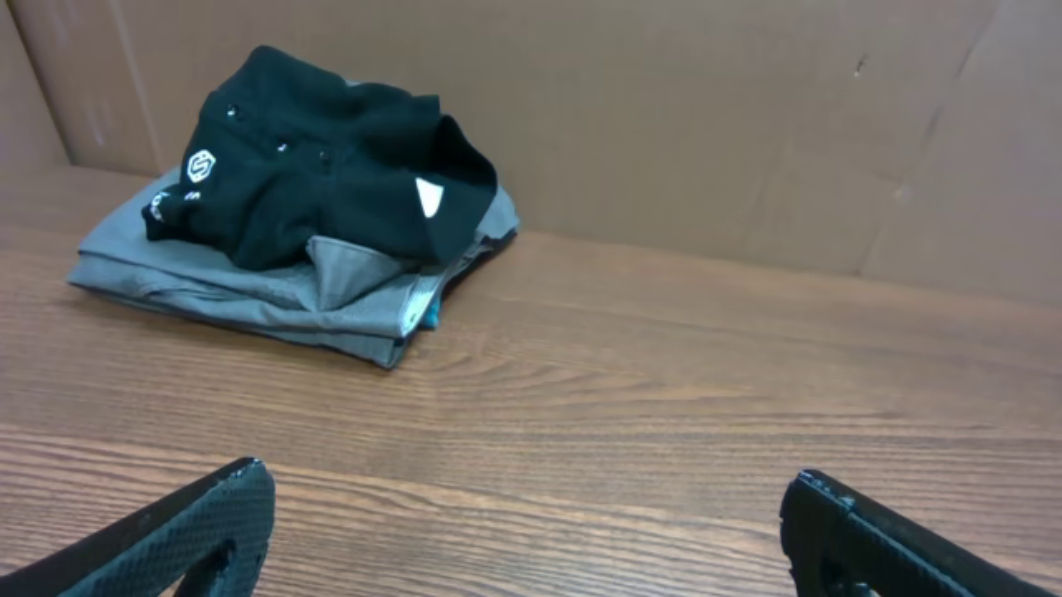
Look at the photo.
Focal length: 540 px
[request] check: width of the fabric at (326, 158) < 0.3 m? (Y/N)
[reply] Y
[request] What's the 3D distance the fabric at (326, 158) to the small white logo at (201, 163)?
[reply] about 0.086 m
